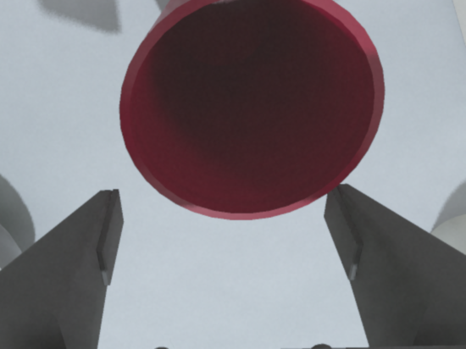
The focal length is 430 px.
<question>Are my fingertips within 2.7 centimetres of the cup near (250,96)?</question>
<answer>nope</answer>
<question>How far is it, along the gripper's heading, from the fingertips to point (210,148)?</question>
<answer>2.4 centimetres</answer>
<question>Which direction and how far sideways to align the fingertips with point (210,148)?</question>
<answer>0.4 centimetres to the left</answer>
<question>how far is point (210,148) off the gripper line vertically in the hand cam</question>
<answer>0.9 centimetres up</answer>
